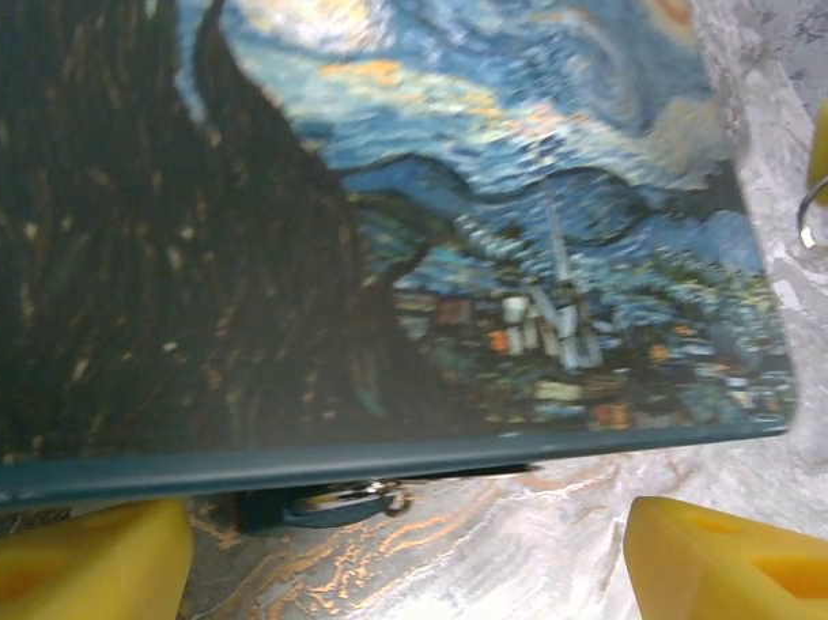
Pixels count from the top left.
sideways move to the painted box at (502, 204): Right 13 millimeters.
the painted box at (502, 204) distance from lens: 70 millimeters.
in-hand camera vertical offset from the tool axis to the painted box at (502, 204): Up 55 millimeters.
